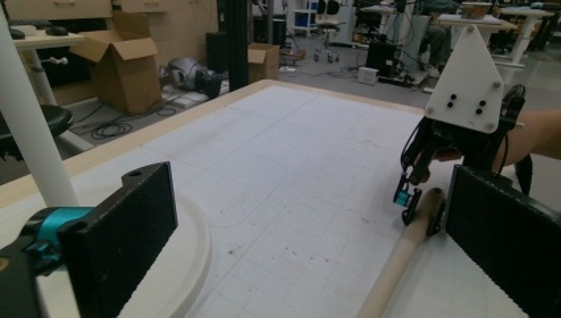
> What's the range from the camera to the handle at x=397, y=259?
267mm
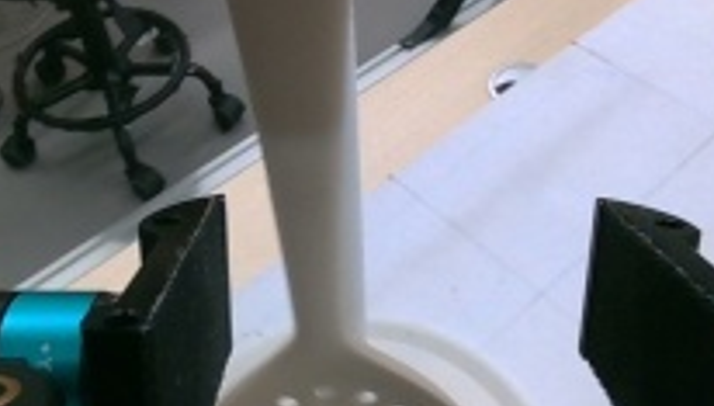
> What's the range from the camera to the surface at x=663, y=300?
86mm
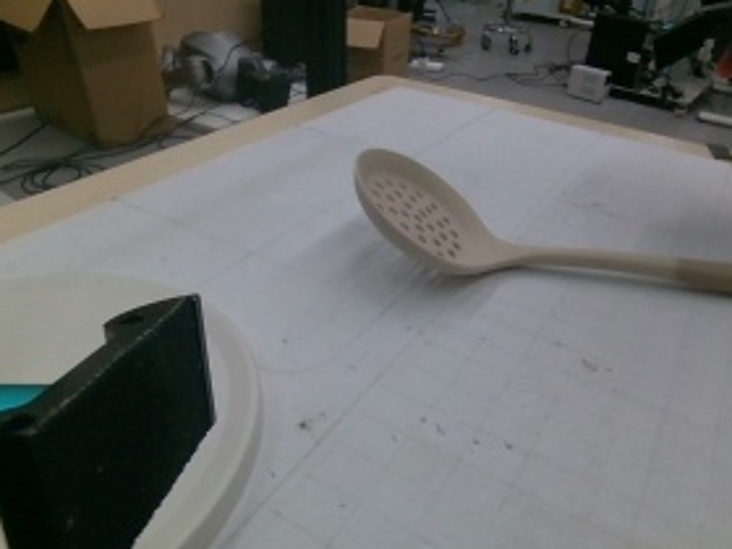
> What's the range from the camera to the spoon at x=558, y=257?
357mm
